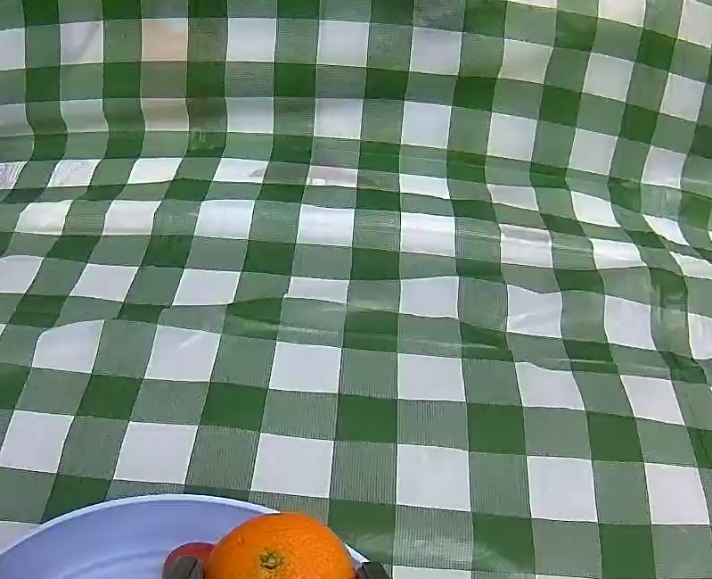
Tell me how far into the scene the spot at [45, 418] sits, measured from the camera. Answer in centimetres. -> 29.1 centimetres
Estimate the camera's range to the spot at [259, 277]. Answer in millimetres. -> 382 millimetres
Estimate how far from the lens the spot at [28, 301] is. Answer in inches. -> 13.8 inches
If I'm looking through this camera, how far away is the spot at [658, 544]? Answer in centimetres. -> 26.8 centimetres
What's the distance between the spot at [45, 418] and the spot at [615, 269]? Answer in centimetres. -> 33.9 centimetres
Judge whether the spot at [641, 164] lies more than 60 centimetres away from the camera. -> Nope
